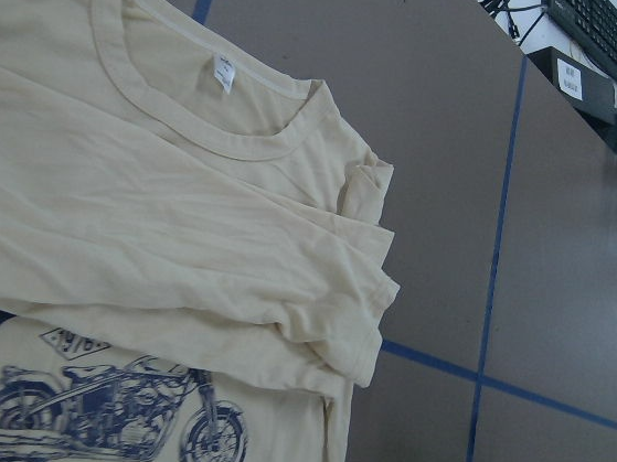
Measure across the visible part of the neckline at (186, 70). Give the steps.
Actual span ≈ 17.4 cm
Opposite edges: (90, 16), (304, 138)
Span in pixels = √((304 - 90)² + (138 - 16)²) = 246 px
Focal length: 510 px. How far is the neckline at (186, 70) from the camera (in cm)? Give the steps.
Distance = focal length · actual span / span in pixels = 510 · 17.4 / 246 = 36.1 cm
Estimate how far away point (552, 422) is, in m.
0.618
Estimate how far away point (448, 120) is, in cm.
52.8
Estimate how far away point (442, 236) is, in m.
0.509
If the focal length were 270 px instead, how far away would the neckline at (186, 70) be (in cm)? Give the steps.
Distance = focal length · actual span / span in pixels = 270 · 17.4 / 246 = 19.1 cm
